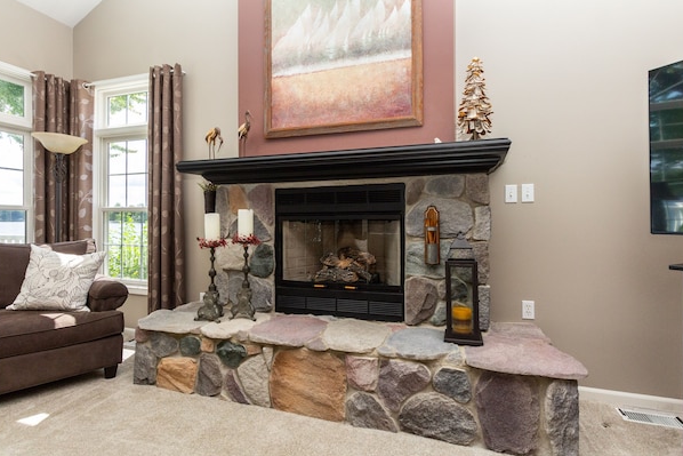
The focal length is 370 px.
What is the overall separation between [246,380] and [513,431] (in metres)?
1.40

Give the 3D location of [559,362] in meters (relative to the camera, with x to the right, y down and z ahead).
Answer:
(0.97, 0.60, 1.63)

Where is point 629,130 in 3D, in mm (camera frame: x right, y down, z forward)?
(1668, -562, 2098)

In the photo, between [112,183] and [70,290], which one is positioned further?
[112,183]

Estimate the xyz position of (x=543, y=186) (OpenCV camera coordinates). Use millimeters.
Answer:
(1254, -257, 2268)

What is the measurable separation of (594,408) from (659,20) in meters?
2.21

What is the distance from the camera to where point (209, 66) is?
3150mm

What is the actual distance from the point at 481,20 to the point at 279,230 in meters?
1.95

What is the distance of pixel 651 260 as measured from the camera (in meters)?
2.08

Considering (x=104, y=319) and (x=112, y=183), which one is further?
(x=112, y=183)

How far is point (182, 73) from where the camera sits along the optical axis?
10.4ft

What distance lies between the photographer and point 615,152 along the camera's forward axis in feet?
6.97

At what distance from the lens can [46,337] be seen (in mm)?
2188

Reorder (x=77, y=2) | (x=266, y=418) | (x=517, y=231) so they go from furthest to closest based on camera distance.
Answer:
1. (x=77, y=2)
2. (x=517, y=231)
3. (x=266, y=418)

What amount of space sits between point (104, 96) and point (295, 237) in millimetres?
2578

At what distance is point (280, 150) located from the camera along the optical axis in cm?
285

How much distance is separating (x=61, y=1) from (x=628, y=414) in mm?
5378

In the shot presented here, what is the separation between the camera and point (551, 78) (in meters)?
2.23

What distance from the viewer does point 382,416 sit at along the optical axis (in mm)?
1855

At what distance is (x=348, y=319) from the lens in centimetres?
244

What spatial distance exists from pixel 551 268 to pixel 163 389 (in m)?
2.51

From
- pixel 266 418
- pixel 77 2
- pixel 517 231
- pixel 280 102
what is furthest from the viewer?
pixel 77 2

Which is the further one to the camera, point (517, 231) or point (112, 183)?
point (112, 183)
